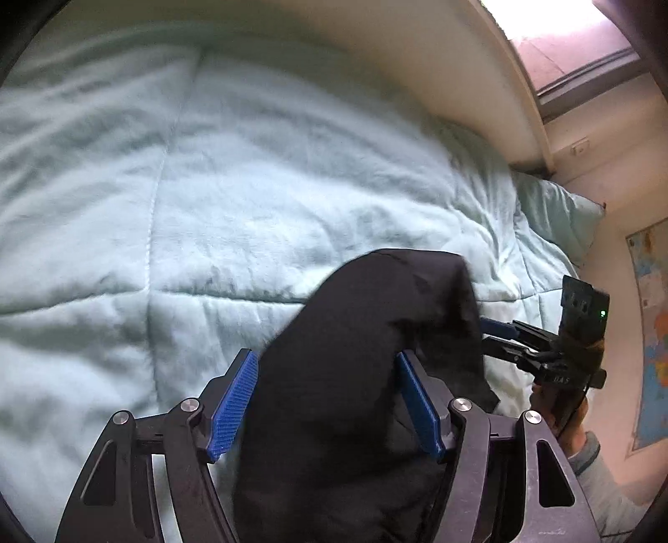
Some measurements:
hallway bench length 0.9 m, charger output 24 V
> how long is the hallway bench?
0.9 m
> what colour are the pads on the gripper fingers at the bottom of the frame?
blue
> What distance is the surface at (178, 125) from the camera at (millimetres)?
131 millimeters
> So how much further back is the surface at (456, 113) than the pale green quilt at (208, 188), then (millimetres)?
212 millimeters
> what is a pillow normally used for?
resting your head on
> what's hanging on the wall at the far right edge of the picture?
a map
